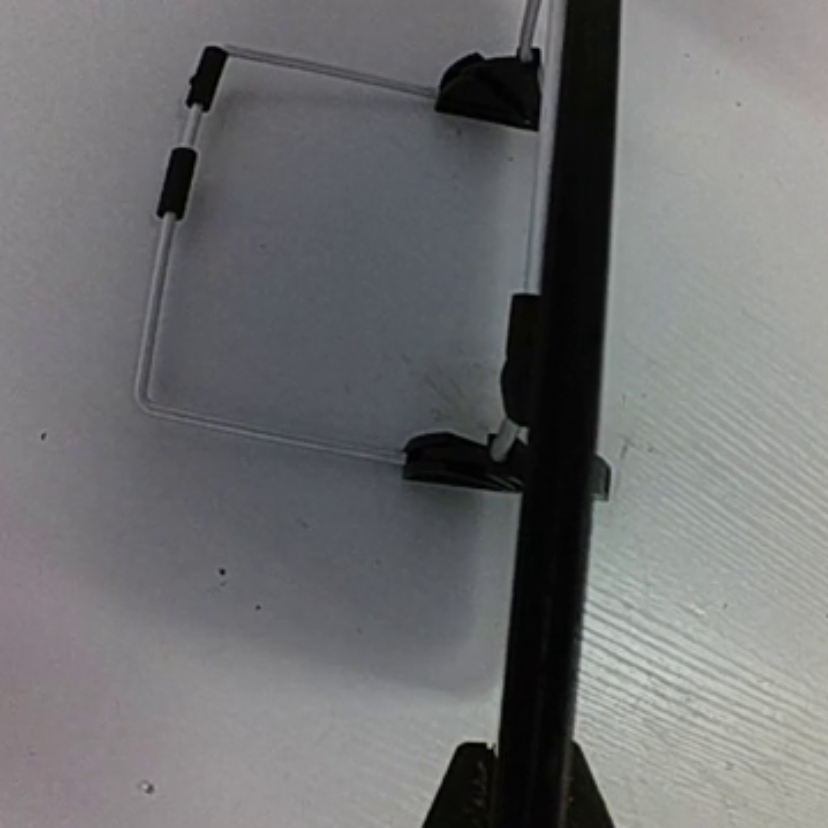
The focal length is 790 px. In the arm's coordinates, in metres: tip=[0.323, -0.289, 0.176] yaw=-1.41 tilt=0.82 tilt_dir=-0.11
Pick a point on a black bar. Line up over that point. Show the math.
Black bar: at (552, 561)
Where the gripper would land: (391, 683)
Gap right in the image: about -0.008 m (measured parallel to the ground, though from here the point appears right of the landing spot)
Gap up in the image: about 0.025 m
Image right, in the arm's axes = (cos(yaw), sin(yaw)) = (cos(-1.41), sin(-1.41)) = (0.160, -0.987)
Image up, in the arm's axes = (-sin(yaw), cos(yaw)) = (0.987, 0.160)
Move = gap right * image right + gap up * image up = -0.008 * (0.160, -0.987) + 0.025 * (0.987, 0.160) = (0.023, 0.012) m
New position = tip + move = (0.323, -0.289) + (0.023, 0.012) = (0.346, -0.277) m
Length of the move = sqrt(0.023^2 + 0.012^2) = 0.026 m
Lined up already (within 0.02 m)? 0.026 >= 0.02, so no
